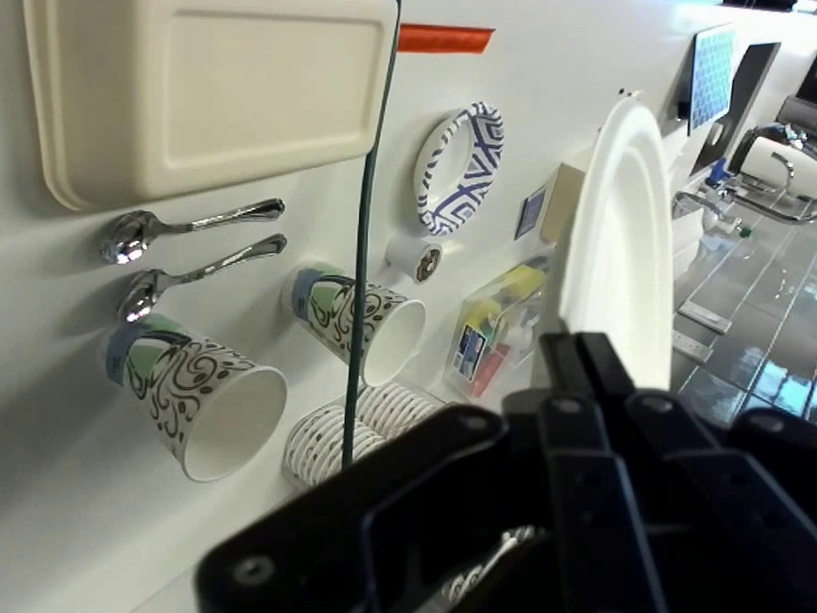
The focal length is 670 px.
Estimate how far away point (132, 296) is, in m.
0.45
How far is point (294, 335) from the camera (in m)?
0.64
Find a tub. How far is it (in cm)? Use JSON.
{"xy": [209, 80], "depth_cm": 34.3}
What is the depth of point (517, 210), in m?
0.95
